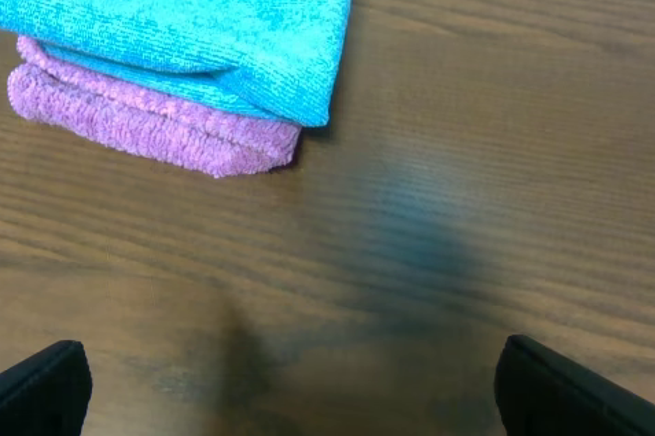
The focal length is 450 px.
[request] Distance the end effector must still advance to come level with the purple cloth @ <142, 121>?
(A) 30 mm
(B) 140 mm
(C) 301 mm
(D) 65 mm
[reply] (B) 140 mm
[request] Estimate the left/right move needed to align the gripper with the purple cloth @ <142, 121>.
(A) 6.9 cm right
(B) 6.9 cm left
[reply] (B) 6.9 cm left
